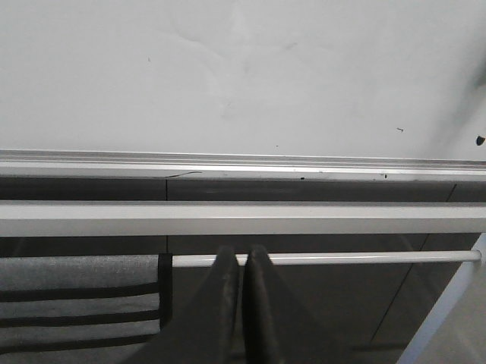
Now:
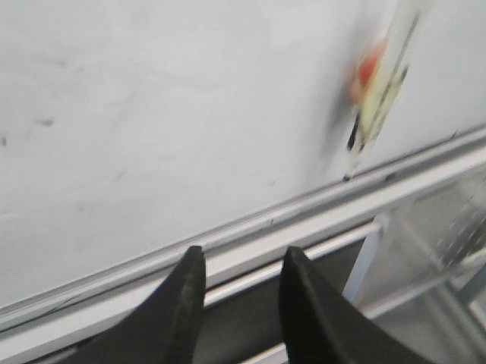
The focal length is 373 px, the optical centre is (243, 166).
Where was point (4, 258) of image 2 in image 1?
[169, 94]
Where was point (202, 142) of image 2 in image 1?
[366, 42]
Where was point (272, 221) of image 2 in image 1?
[386, 175]
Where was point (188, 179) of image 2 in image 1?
[337, 81]
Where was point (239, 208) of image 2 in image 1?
[362, 146]
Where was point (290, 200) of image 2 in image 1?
[409, 161]
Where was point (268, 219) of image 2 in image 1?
[383, 172]
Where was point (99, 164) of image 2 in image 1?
[282, 25]
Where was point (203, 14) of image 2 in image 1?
out of view
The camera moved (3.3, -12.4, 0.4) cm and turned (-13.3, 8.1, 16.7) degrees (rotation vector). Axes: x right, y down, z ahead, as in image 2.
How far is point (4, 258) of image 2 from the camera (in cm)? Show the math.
In image 1: (169, 94)
Lens distortion: small
With the camera's turn undone = (169, 94) rotated by (13.3, -8.1, -16.7) degrees = (72, 30)
Parallax in y = 30 - 258 = -228 px
Pixels from centre = 30 - 166 = -136 px
Depth = (focal length * move down - pixels from centre * move ahead) / parallax = (373 * (-12.4) - (-136) * 0.4) / (-228) = (-4625.2 - (-54.4)) / (-228) = -4570.8 / (-228) = 20.0 cm
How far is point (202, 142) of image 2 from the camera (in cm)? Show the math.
In image 1: (366, 42)
Lens distortion: small
With the camera's turn undone = (366, 42) rotated by (13.3, -8.1, -16.7) degrees = (264, -84)
Parallax in y = -84 - 142 = -226 px
Pixels from centre = -84 - 166 = -250 px
Depth = (focal length * move down - pixels from centre * move ahead) / parallax = (373 * (-12.4) - (-250) * 0.4) / (-226) = (-4625.2 - (-100)) / (-226) = -4525.2 / (-226) = 20.0 cm
